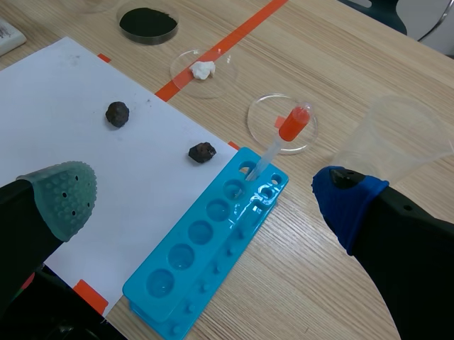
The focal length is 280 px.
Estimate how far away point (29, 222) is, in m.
0.081
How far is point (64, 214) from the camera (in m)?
0.095
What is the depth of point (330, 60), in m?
0.425
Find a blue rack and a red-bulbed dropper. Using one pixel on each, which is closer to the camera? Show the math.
Blue rack: pixel (206, 269), depth ≈ 20.8 cm
Red-bulbed dropper: pixel (284, 138), depth ≈ 18.1 cm
Comparison: 18.1 < 20.8
Closer: red-bulbed dropper
